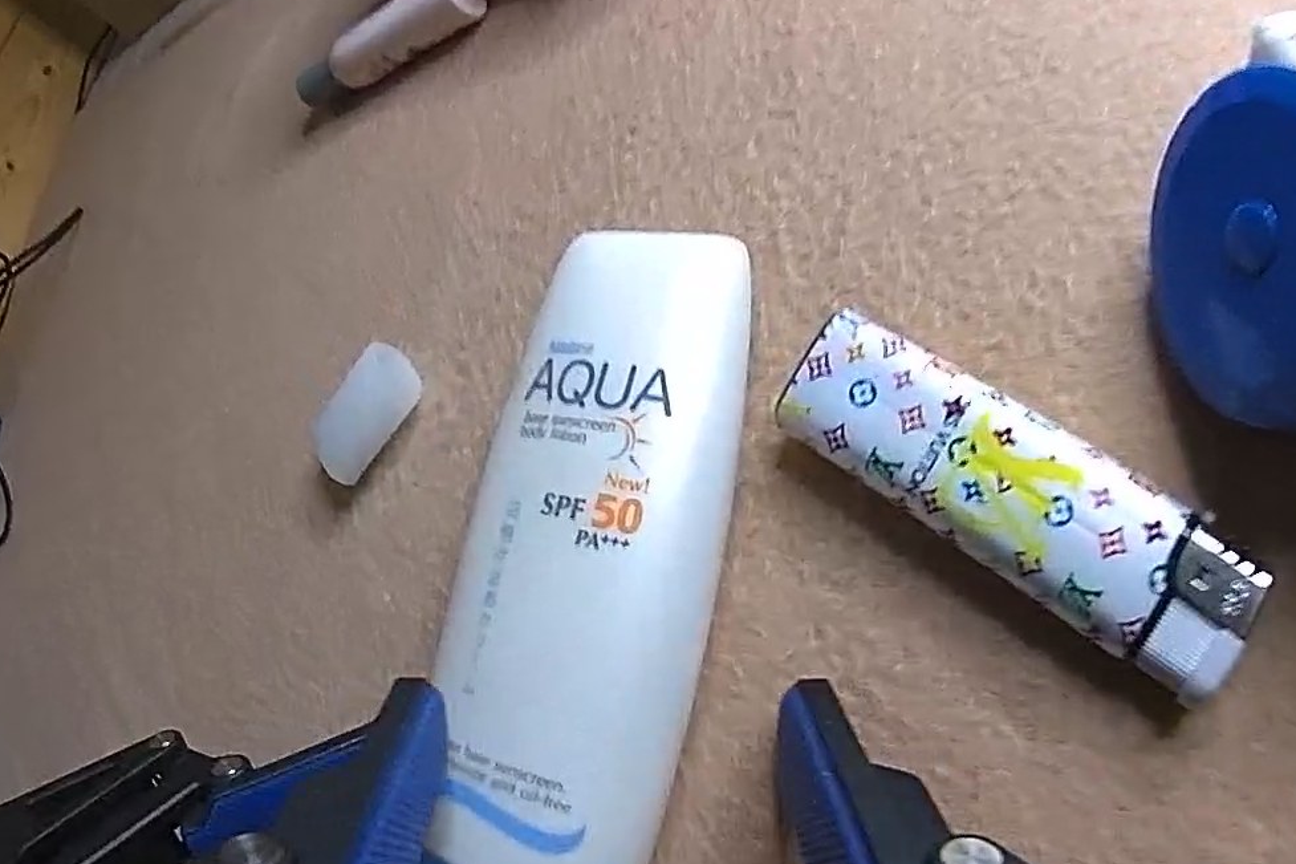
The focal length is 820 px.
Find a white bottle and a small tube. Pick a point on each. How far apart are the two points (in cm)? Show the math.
White bottle: pixel (571, 653), depth ~ 12.3 cm
Small tube: pixel (445, 0), depth ~ 20.4 cm
Offset in the image plane ~ 17.1 cm
Depth offset = 20.4 - 12.3 = 8.1 cm
Total distance = sqrt(offset in the image plane**2 + depth offset**2) = sqrt(17.1**2 + 8.1**2) = 18.9 cm
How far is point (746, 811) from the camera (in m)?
0.128
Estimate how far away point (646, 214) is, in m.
0.166
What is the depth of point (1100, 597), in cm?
9.6
